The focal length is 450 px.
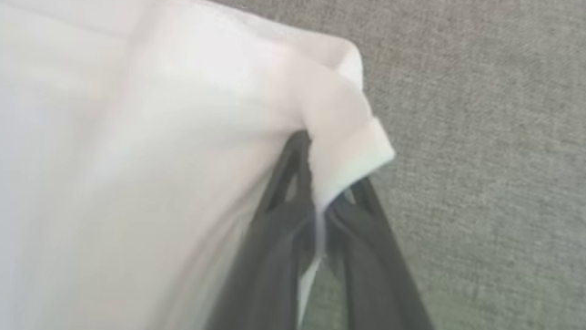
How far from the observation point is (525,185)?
0.107 m

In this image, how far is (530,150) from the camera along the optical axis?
4.25 inches

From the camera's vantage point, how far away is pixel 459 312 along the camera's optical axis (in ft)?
0.340

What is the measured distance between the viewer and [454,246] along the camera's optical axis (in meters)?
0.104

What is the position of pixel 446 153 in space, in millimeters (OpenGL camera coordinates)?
(37, 3, -107)

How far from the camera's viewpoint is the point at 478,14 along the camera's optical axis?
0.378 feet

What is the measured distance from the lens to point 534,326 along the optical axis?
0.340 feet

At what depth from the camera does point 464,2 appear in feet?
0.380

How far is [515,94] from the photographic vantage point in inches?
4.35

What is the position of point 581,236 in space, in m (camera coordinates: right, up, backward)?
(0.067, -0.017, -0.106)

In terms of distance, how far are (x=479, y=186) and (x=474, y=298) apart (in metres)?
0.025

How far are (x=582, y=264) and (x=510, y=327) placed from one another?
0.89 inches

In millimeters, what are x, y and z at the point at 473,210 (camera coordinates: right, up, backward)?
(42, -10, -105)

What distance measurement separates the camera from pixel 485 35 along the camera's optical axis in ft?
0.374

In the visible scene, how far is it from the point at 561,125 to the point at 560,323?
0.150 feet
